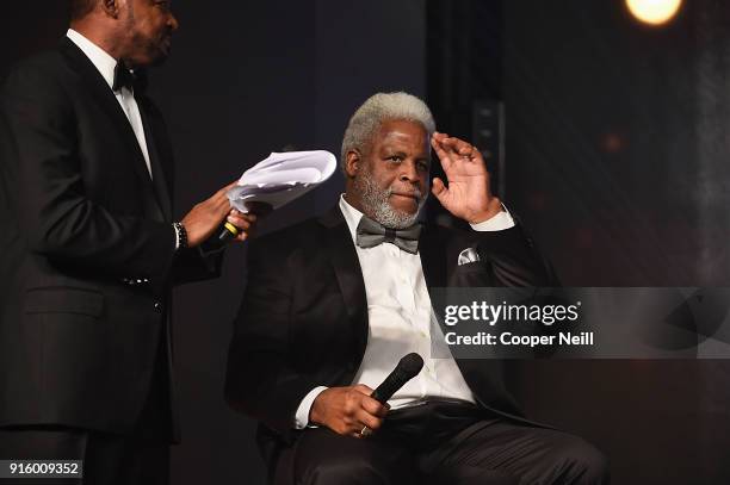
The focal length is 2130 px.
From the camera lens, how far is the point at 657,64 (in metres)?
6.99

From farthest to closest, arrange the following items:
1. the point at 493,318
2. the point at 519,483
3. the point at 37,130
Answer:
the point at 493,318
the point at 519,483
the point at 37,130

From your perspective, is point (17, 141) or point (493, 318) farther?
point (493, 318)

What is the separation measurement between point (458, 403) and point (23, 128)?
158 centimetres

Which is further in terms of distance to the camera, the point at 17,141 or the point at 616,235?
the point at 616,235

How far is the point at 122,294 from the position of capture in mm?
4262

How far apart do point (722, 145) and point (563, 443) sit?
86.3 inches

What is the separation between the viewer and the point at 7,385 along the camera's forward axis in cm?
414

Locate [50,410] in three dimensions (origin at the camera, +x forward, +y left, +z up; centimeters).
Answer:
(408, 60, -32)

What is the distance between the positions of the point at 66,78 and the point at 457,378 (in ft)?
5.06

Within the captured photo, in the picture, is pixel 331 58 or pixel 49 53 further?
pixel 331 58

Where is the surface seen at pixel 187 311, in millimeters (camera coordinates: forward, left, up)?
(6328, 526, -205)

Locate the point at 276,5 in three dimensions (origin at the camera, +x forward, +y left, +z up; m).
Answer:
(6.59, 0.27, 0.73)

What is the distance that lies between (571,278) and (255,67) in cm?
131

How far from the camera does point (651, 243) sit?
22.7ft

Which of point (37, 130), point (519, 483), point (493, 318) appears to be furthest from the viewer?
point (493, 318)

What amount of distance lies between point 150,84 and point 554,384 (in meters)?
1.79

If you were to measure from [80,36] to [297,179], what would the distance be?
1.95ft

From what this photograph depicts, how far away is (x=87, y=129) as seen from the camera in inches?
168

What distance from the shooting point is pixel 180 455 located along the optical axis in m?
6.30

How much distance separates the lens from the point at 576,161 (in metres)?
6.95

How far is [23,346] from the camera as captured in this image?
13.6ft

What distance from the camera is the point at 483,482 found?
4910mm
